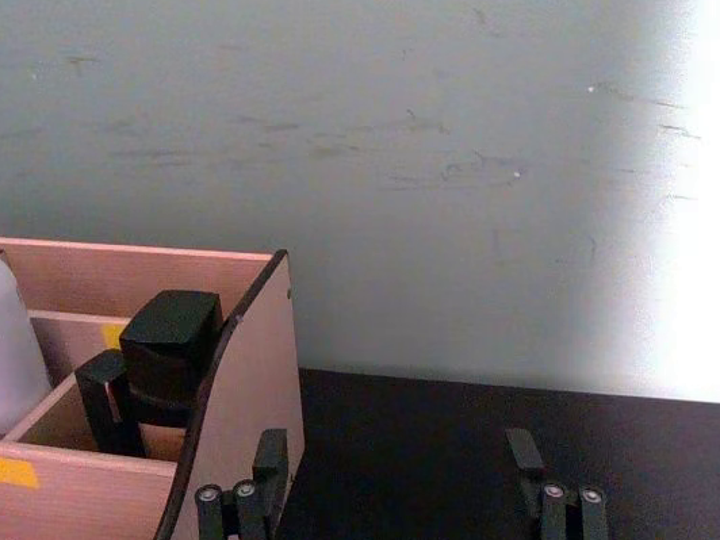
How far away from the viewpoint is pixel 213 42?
32.3 centimetres

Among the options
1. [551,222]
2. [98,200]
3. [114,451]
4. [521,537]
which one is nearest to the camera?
[114,451]

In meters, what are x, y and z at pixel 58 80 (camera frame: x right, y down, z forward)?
(-0.196, -0.123, 0.349)

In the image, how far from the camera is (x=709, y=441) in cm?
32.9

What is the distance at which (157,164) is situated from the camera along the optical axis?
1.198 feet

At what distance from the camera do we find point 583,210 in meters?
0.332

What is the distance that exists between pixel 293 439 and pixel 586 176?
23.5cm

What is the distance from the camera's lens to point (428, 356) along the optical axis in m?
0.401

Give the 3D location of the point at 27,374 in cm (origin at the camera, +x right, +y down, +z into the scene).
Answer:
(-13.9, 4.4, 22.4)

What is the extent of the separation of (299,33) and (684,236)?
26.6 centimetres

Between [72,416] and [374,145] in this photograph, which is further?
[374,145]

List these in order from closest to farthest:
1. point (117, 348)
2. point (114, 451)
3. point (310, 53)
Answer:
point (114, 451)
point (117, 348)
point (310, 53)

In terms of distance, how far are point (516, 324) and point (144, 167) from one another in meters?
0.281

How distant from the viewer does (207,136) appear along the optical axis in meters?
0.350

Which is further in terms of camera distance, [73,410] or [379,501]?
[379,501]

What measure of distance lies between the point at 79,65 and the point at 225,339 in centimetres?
24.4

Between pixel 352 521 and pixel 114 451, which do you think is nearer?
pixel 114 451

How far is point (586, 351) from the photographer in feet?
1.233

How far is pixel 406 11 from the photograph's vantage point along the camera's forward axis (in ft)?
0.979

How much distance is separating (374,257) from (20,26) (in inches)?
10.51

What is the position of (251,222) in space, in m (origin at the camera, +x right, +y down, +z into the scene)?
(-0.076, -0.033, 0.374)

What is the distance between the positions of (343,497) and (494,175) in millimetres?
212

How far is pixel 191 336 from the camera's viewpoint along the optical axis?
0.627ft
